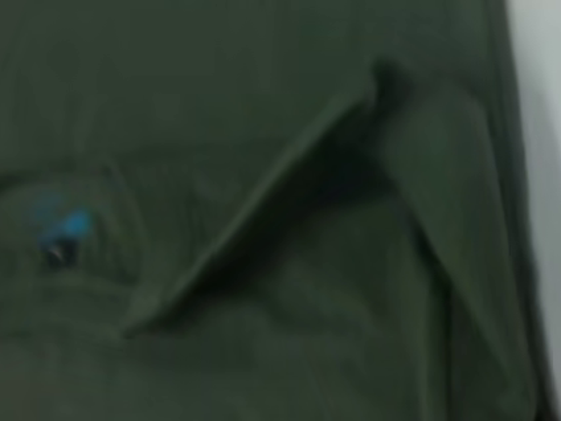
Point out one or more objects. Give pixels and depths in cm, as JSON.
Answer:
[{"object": "label", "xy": [65, 229], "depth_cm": 40.7}]

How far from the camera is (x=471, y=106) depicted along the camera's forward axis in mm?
292

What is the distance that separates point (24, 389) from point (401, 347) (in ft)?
0.642

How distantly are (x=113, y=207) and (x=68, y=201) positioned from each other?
0.031 metres

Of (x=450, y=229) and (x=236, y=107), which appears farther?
(x=236, y=107)

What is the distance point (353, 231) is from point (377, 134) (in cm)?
4.2

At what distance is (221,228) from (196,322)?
43 millimetres

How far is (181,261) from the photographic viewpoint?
365 mm

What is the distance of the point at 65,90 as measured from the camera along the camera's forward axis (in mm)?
444

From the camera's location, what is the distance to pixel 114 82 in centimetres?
42.6

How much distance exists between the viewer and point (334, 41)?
361mm

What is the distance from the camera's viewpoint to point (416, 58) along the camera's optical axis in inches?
13.16

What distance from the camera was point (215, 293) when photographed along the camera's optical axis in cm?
34.8

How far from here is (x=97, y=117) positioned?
42.5 cm

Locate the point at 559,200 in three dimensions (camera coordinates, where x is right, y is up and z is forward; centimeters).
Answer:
(10.0, 0.4, 28.6)

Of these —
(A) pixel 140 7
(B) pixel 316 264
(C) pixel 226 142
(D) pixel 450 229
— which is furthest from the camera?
(A) pixel 140 7

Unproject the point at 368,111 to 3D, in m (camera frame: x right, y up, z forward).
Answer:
(0.032, 0.036, 0.292)

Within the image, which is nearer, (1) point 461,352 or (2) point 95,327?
(1) point 461,352
